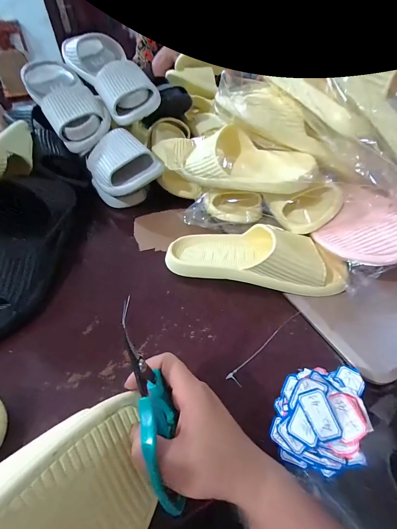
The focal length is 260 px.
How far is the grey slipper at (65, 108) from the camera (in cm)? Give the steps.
Edge pixels: (28, 63), (89, 152)
Actual span parallel to the image plane ≈ 22.2 cm
Span in the image = √((89 - 28)² + (152 - 63)²) = 108 px
Depth = focal length × actual span / span in the image = 260 × 22.2 / 108 = 53.4 cm
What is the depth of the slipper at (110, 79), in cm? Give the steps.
Edge pixels: (77, 36), (146, 117)
Actual span parallel to the image plane ≈ 22.3 cm
Span in the image = √((146 - 77)² + (117 - 36)²) = 106 px
Depth = focal length × actual span / span in the image = 260 × 22.3 / 106 = 54.7 cm
